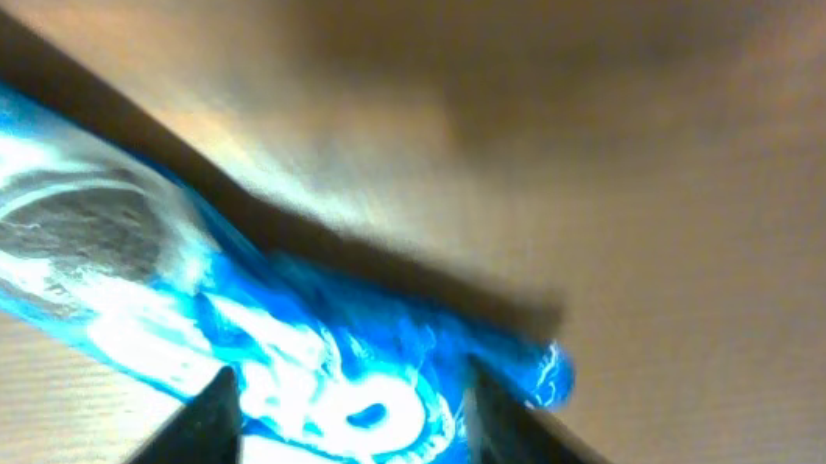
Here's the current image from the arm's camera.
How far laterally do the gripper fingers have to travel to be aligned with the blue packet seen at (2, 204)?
7.3 cm to the left

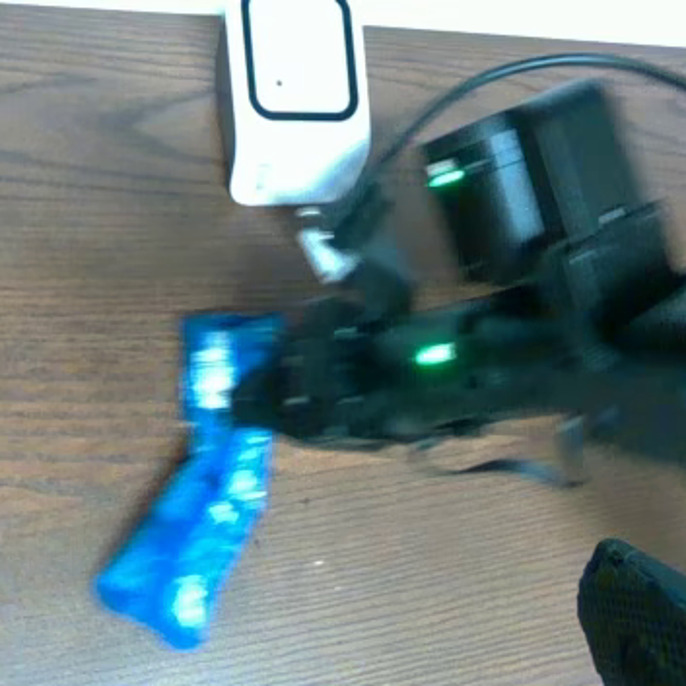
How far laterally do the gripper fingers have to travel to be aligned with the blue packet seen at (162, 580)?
5.7 cm to the left

